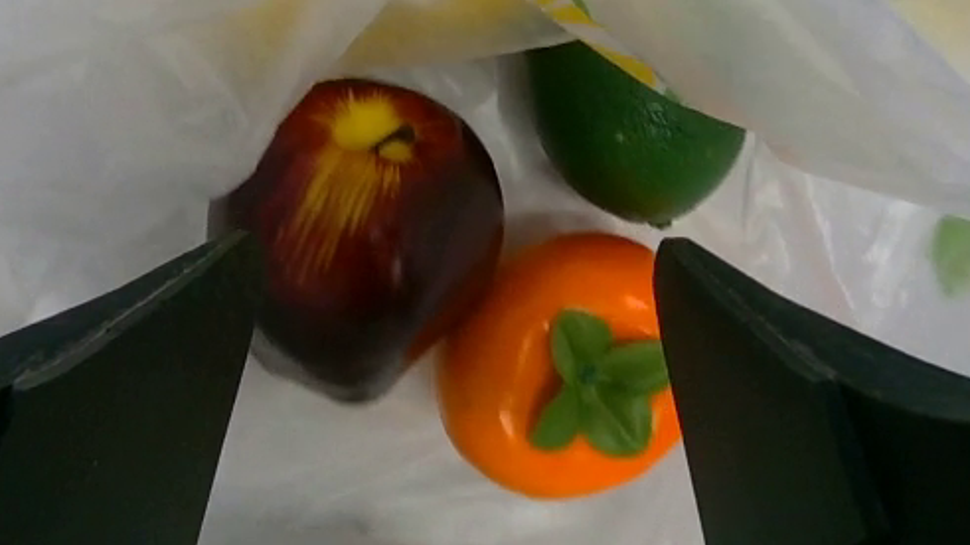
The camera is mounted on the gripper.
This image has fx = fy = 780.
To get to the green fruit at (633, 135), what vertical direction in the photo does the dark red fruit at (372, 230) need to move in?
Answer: Up.
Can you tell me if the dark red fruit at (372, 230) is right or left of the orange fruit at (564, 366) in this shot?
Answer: Left.
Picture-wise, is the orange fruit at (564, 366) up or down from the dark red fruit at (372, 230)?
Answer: Down.
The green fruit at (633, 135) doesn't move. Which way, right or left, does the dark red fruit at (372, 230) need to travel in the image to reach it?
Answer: Right.
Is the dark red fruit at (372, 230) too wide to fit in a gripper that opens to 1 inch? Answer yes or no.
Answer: Yes.
